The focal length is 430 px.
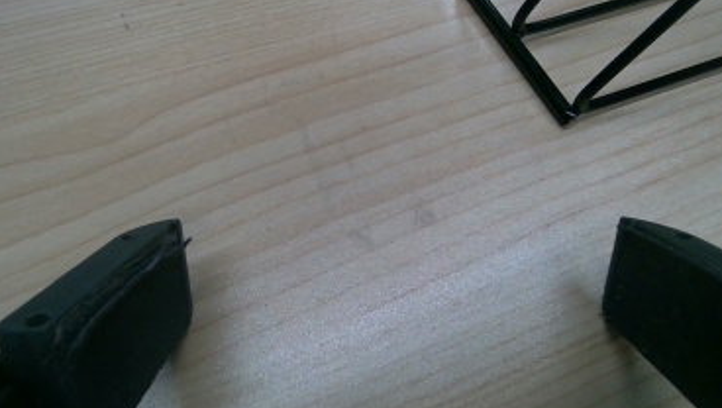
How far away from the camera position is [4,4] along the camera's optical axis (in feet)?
0.471

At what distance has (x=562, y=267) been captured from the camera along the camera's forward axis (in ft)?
0.342

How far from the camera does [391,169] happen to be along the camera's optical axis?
0.116 meters

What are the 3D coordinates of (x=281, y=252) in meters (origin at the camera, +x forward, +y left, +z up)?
(0.106, 0.020, -0.012)

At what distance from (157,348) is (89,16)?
0.125 meters

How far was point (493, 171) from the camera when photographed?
0.116 meters

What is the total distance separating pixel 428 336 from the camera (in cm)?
9.7

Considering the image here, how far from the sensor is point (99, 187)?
11.3cm

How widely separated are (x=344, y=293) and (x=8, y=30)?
0.468ft

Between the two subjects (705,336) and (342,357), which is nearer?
(705,336)

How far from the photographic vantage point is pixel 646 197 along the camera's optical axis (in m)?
0.113

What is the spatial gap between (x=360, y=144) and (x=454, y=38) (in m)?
0.051

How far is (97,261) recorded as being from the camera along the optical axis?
2.64 inches

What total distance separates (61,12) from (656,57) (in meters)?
0.195

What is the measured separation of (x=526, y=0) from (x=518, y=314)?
9.9 cm

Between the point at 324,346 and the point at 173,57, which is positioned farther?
the point at 173,57

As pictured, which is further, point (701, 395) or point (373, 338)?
point (373, 338)

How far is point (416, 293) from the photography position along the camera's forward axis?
0.101 metres

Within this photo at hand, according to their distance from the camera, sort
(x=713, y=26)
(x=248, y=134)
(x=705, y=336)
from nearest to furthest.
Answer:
(x=705, y=336), (x=248, y=134), (x=713, y=26)

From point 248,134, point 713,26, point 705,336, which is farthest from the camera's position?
point 713,26

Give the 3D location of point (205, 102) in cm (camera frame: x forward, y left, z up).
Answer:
(12.6, 4.7, 3.0)

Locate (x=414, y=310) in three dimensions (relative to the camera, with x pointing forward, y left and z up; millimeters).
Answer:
(99, -12, -25)

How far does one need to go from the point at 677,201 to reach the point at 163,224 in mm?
125
